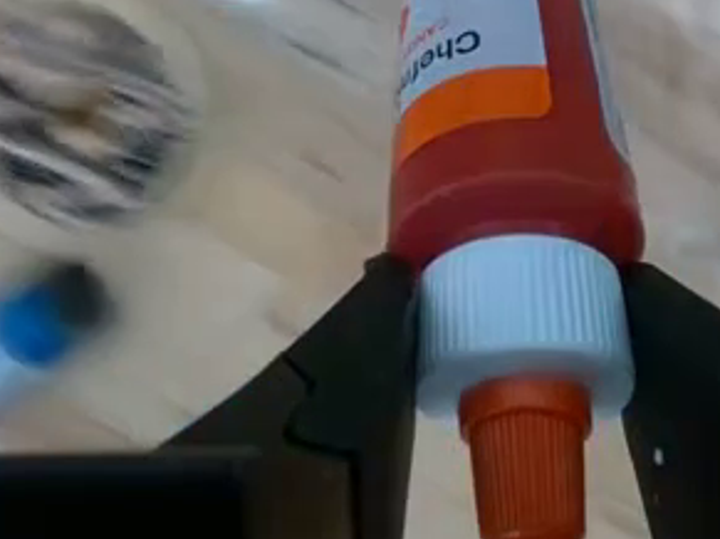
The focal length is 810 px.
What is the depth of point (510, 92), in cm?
10.7
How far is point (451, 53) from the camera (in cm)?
11.5
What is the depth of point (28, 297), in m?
0.278
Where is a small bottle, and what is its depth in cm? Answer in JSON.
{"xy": [515, 201], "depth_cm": 9.8}
